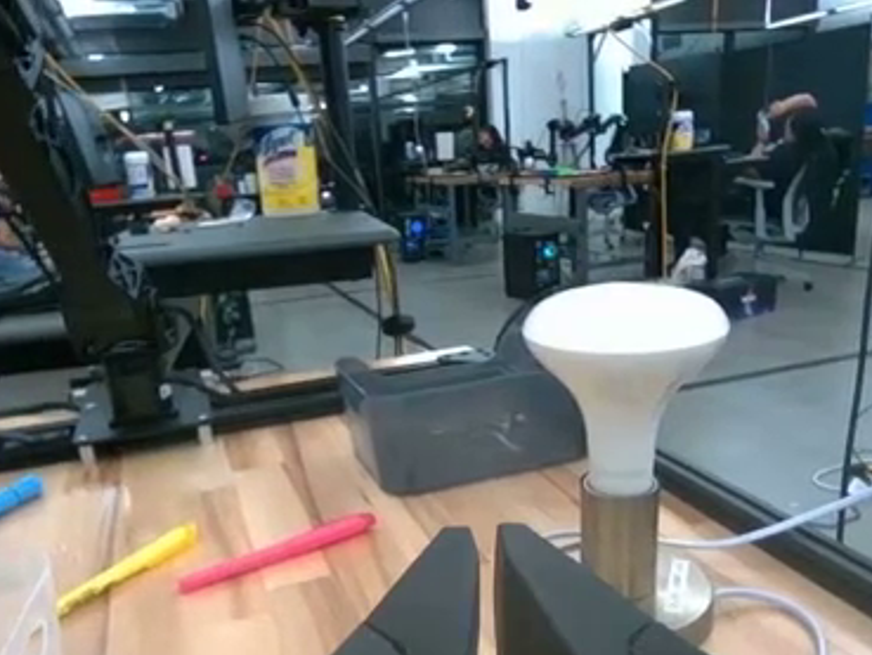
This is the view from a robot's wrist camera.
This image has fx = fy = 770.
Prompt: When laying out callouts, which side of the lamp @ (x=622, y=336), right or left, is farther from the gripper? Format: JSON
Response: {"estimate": "right"}

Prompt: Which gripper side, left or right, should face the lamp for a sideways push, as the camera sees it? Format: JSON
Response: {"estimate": "right"}

